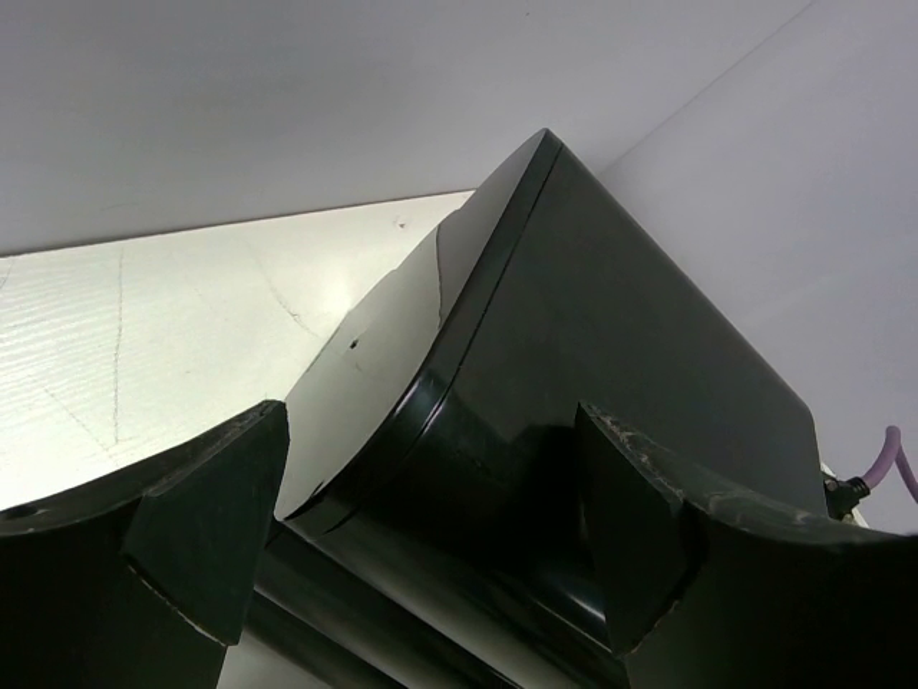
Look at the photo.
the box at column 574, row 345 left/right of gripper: right
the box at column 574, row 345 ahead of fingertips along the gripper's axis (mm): 30
